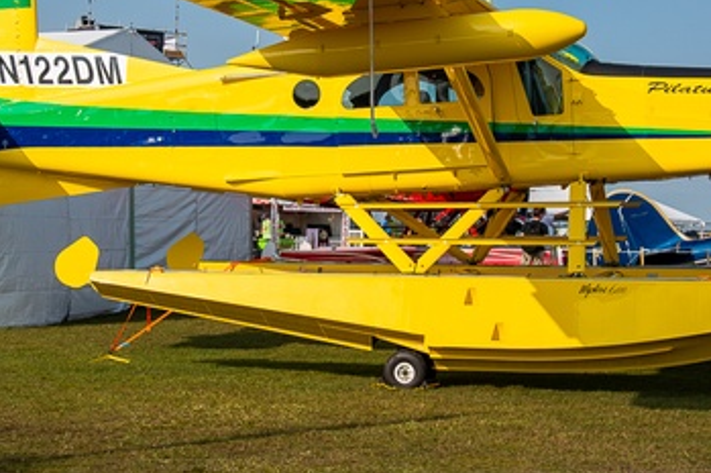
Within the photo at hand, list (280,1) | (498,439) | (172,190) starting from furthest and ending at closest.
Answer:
1. (172,190)
2. (280,1)
3. (498,439)

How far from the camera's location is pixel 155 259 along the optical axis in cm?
2077

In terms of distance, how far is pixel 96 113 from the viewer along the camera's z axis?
39.3 feet

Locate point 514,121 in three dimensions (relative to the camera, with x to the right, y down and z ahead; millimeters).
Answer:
(1427, -1034, 10730)

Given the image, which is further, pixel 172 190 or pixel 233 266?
pixel 172 190

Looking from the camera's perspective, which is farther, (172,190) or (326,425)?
(172,190)

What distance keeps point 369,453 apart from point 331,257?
39.0 ft

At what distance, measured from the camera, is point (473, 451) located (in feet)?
24.9

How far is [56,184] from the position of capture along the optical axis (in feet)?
40.8

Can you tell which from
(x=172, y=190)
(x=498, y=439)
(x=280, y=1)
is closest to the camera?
(x=498, y=439)

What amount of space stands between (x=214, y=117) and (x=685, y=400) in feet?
16.7

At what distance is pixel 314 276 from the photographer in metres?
10.9

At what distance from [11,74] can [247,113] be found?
272 centimetres

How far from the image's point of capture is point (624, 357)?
1011 centimetres

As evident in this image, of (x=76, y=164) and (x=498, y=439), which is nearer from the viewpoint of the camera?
(x=498, y=439)

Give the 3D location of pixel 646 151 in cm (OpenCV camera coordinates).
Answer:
(254, -74, 1043)

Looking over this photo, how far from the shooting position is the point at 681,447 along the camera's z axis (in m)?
7.70

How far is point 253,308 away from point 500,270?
2457mm

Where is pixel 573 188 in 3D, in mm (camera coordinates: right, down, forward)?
(1927, -424, 10601)

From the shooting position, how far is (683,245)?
1912cm

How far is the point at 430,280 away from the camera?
412 inches

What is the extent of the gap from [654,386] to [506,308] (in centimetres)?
168

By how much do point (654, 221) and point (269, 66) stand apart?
11.9m
